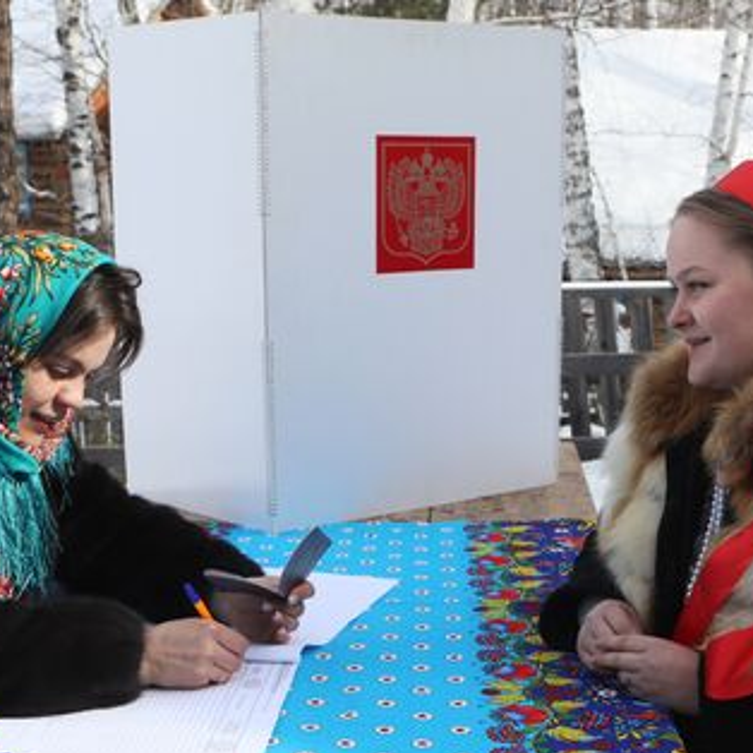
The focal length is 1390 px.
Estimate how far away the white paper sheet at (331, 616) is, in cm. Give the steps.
Opposite edges: (246, 656), (397, 582)
Actual size ~ 23.6 cm
Apparent size = sqrt((397 - 246)**2 + (656 - 582)**2) = 168 px
Distance = focal length * actual size / apparent size = 1390 * 23.6 / 168 = 195.3 cm
